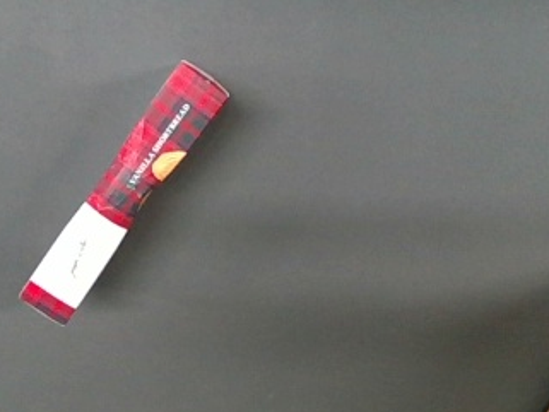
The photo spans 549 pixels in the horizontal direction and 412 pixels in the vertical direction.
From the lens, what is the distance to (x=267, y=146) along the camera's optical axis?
1.829 feet

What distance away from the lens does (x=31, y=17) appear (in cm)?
50.8

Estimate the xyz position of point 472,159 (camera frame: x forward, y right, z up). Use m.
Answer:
(0.588, 0.165, 0.038)

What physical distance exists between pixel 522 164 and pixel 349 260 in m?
0.166

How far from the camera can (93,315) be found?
0.567 meters

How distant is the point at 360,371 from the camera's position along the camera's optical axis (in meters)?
0.616

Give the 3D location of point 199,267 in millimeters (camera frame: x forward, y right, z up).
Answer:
(570, -66, -53)

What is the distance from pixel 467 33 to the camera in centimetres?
56.4

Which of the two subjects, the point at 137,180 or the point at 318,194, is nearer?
the point at 137,180

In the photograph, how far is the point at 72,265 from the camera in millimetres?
475

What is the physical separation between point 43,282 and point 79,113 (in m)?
0.143

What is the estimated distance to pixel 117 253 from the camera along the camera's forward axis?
0.563m

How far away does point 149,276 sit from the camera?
56.6 cm

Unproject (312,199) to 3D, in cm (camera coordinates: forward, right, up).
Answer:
(57.3, 3.0, 0.5)

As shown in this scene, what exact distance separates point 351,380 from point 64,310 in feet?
0.909

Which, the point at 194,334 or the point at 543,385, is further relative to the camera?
the point at 543,385

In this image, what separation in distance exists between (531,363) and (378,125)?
268 millimetres

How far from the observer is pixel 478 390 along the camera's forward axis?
639mm

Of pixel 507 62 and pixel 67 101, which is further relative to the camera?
pixel 507 62

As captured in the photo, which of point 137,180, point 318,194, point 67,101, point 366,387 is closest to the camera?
point 137,180

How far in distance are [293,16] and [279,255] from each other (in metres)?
0.198

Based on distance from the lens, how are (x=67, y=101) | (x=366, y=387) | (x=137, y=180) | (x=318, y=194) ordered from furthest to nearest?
(x=366, y=387) → (x=318, y=194) → (x=67, y=101) → (x=137, y=180)

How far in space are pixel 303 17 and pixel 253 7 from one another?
1.60 inches
